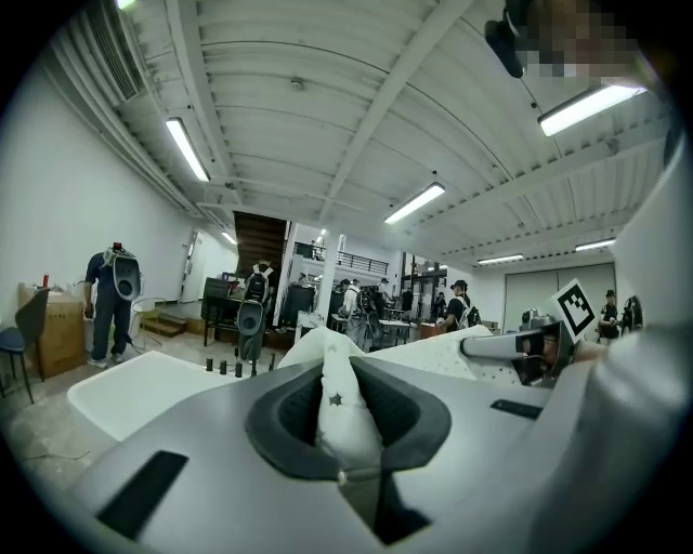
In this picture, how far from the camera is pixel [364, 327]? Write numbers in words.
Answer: two hundred ninety centimetres
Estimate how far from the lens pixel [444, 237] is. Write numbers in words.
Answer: three hundred forty-five centimetres
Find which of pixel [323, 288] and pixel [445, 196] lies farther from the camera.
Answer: pixel [323, 288]
